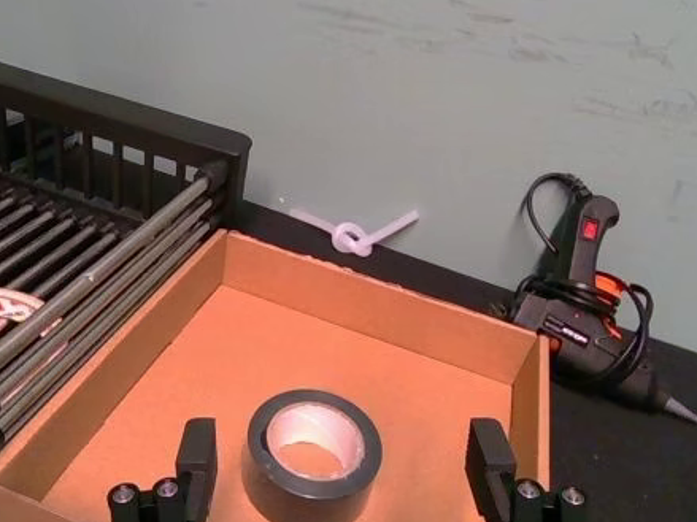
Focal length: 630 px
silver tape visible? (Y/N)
Y
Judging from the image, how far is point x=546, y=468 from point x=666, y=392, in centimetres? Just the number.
14.0
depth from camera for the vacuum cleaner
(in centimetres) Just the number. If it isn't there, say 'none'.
none
